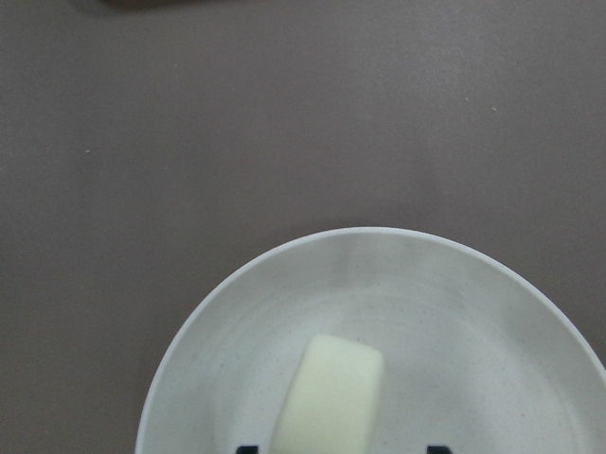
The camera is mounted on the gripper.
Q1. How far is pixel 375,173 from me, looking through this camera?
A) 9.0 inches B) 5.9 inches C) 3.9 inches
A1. A

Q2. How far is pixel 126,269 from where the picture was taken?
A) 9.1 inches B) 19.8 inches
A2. A

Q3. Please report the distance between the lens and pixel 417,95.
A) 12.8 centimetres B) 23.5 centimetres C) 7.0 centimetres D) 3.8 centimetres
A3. B

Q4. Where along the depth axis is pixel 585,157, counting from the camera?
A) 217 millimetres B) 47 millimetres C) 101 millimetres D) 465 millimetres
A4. A

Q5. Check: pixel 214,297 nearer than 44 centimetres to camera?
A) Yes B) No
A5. A

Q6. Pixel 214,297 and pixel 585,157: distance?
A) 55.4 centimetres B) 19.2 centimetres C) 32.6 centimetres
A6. B

